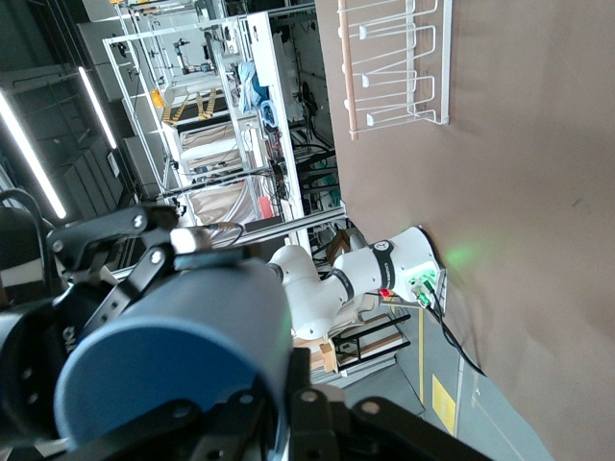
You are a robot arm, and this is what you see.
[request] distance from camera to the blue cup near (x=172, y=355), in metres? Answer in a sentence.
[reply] The camera sees the blue cup near (x=172, y=355) at a depth of 0.172 metres.
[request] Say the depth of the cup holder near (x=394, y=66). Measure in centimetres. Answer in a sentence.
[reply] The cup holder near (x=394, y=66) has a depth from the camera of 84.9 centimetres.
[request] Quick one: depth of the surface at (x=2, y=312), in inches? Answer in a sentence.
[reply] From the lens, the surface at (x=2, y=312) is about 7.9 inches away.
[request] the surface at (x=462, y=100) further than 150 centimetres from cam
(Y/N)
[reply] N
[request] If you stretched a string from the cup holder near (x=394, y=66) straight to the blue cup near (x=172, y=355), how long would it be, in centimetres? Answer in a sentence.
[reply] In the real scene, the cup holder near (x=394, y=66) and the blue cup near (x=172, y=355) are separated by 84.6 centimetres, point to point.
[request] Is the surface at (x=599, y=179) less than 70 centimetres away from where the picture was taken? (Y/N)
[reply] Y
